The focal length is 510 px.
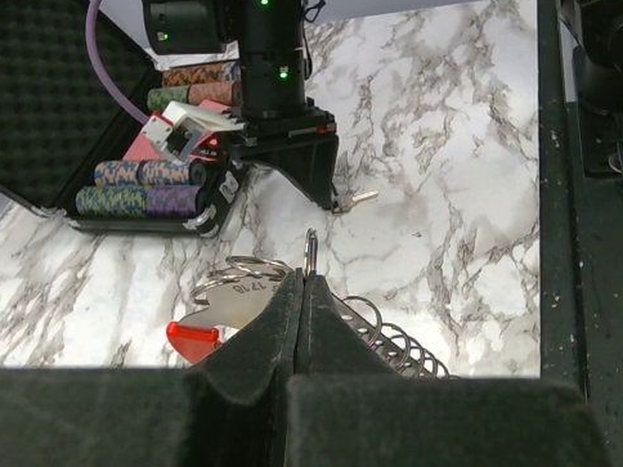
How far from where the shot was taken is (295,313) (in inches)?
4.47

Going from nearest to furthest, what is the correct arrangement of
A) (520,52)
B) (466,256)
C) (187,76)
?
1. (466,256)
2. (520,52)
3. (187,76)

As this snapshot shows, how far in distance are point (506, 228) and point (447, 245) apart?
0.055 meters

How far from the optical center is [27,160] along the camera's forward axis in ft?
2.005

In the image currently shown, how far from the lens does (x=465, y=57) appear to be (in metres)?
0.621

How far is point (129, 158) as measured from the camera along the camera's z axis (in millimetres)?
663

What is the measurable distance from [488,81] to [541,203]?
0.634 ft

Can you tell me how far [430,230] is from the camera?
0.475 meters

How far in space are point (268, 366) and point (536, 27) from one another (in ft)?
2.187

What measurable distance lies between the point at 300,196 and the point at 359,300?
0.157 metres

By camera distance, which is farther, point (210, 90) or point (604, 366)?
point (210, 90)

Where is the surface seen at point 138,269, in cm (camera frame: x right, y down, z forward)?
(-19.2, 4.0, 56.6)

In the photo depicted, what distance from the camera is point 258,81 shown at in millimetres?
410

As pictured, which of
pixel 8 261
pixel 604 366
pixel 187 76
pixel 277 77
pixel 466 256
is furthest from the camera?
pixel 187 76

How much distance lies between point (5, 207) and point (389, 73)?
1.872 ft

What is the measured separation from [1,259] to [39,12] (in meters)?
0.322

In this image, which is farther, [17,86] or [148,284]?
[17,86]

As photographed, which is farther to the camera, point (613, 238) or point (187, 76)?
point (187, 76)

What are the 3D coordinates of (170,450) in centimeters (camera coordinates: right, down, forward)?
(-1.0, 1.5, 3.5)

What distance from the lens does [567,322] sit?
0.388 meters

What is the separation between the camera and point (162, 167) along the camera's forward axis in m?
0.590

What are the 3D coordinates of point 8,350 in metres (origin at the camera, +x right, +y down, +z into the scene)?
(-0.326, 0.126, 0.551)

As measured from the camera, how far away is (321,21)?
822mm
